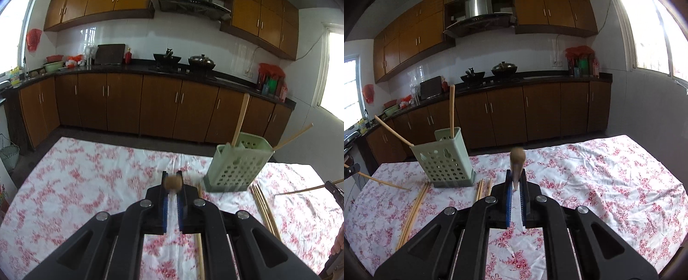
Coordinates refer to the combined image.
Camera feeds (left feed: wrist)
the pale green perforated utensil holder at (236, 168)–pixel (176, 47) distance:
1.79 m
pixel (150, 107) or the flowered tablecloth at (80, 175) in front:
the flowered tablecloth at (80, 175)
distance the flowered tablecloth at (80, 175) to pixel (241, 88):
1.66 m
farther item, pixel (52, 127) vs the pale green perforated utensil holder at (236, 168):
pixel (52, 127)
distance from camera to pixel (176, 47):
1.56 m
line length pixel (268, 118) to pixel (129, 177):
1.76 m
depth of pixel (240, 93):
1.33 m
pixel (129, 177) compared to pixel (241, 88), nearer:
pixel (129, 177)
